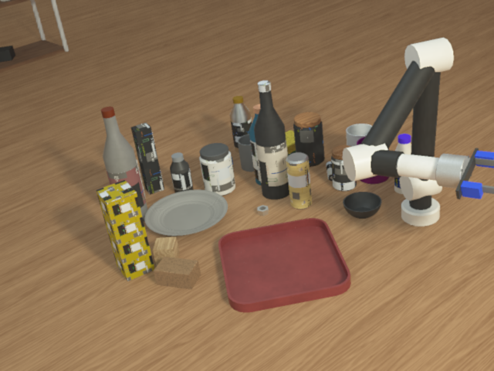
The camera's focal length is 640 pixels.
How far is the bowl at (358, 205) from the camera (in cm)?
150.5
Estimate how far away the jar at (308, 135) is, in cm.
173.0
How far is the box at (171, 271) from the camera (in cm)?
138.0
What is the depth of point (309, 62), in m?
2.478
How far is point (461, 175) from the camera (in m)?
1.101
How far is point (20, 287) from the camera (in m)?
1.441
